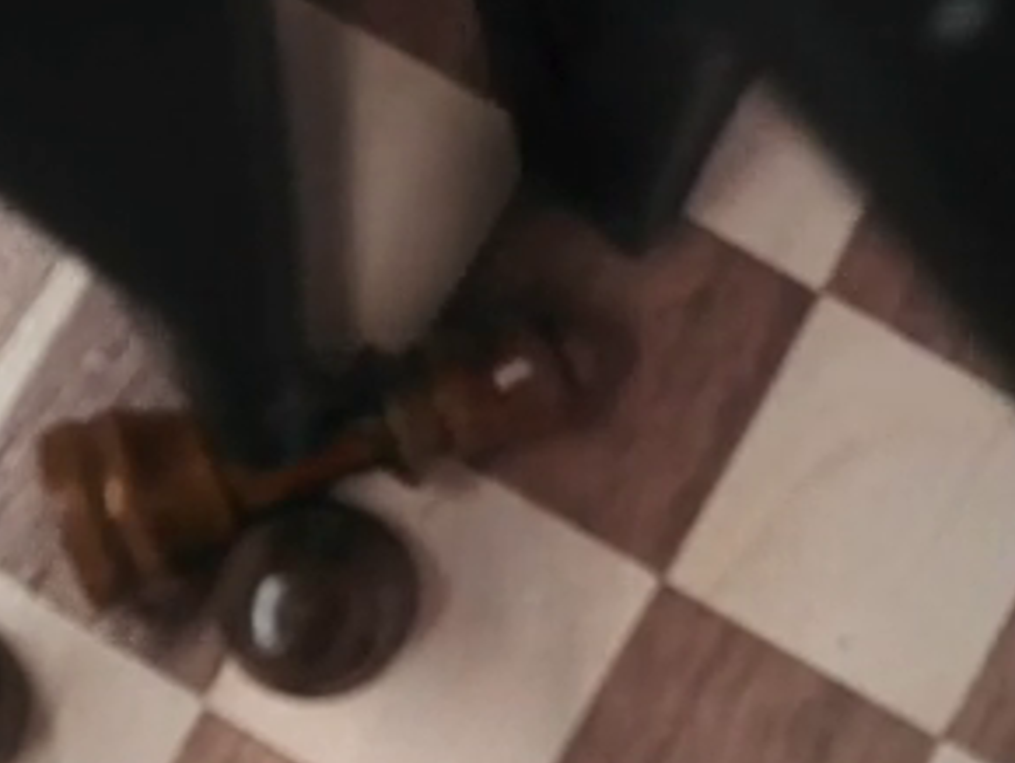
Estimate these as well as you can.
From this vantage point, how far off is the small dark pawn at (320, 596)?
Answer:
about 13.7 cm
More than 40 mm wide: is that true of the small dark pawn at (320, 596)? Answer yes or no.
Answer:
no
